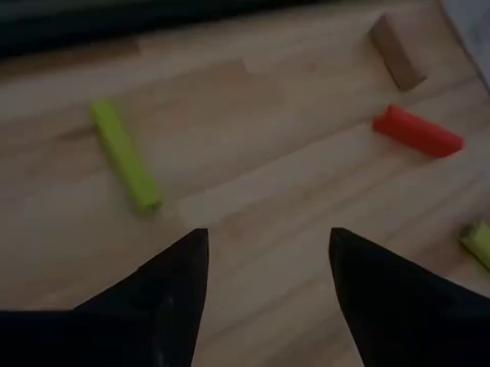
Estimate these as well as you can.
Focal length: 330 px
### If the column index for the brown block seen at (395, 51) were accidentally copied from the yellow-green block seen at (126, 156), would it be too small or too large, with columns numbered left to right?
too small

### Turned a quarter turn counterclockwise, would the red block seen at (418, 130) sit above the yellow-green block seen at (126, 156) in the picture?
yes

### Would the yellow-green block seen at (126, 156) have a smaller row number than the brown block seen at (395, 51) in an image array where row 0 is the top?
no

